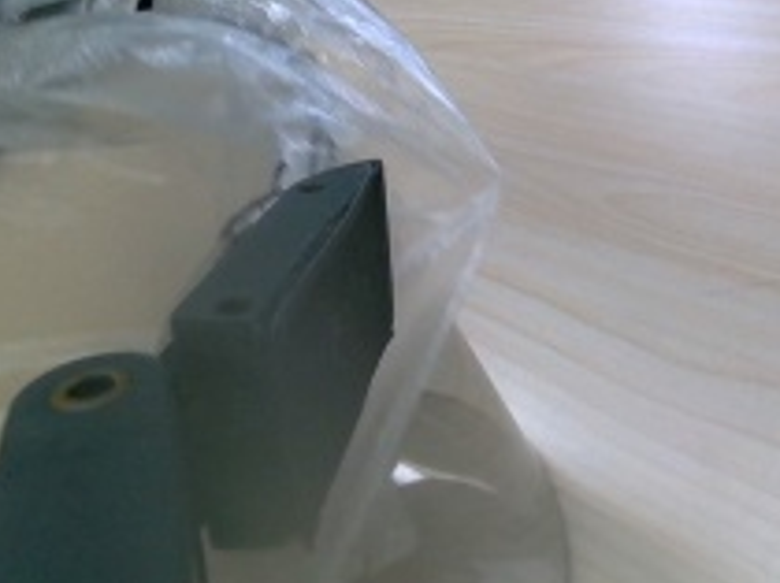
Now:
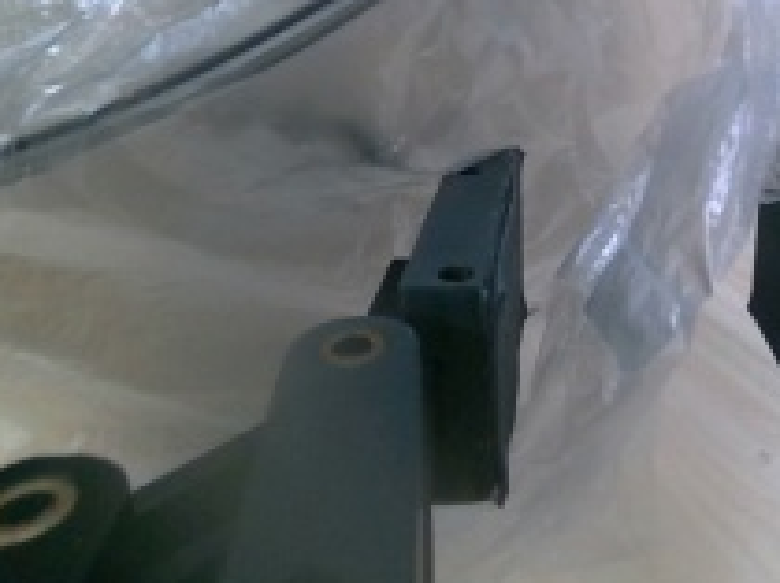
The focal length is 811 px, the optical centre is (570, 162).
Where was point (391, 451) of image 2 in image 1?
on the gripper
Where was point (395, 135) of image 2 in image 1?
hidden
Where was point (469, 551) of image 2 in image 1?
out of view
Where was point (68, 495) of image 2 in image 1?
on the gripper
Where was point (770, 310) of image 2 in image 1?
on the gripper
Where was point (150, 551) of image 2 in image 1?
on the gripper
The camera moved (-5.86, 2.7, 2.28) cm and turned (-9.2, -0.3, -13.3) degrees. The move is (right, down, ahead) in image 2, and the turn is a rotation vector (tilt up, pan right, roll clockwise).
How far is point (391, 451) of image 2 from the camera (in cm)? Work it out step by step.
Same point in image 1: it moves with the camera, so can't triangulate
Depth: about 5.4 cm
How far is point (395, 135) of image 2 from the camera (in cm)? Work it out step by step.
Same point in image 1: hidden, so can't triangulate
Depth: about 10.5 cm
